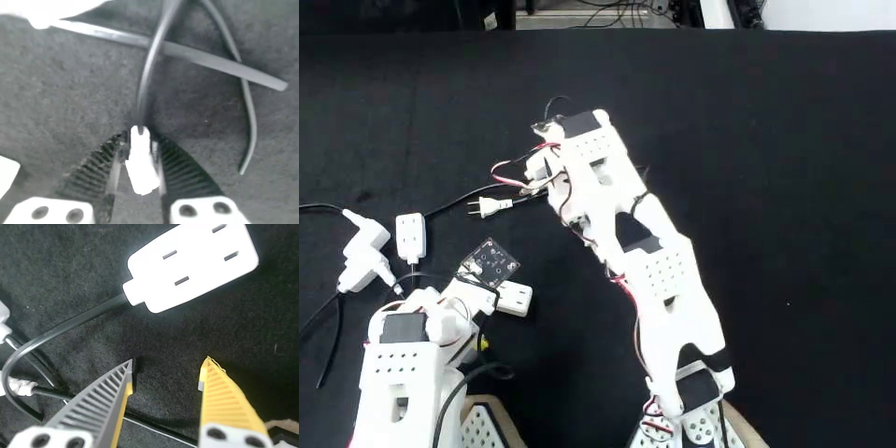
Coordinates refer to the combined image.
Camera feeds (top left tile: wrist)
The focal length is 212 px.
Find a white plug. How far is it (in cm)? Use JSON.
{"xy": [140, 163], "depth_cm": 11.6}
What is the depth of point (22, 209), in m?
0.074
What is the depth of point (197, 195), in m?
0.084
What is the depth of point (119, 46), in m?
0.088
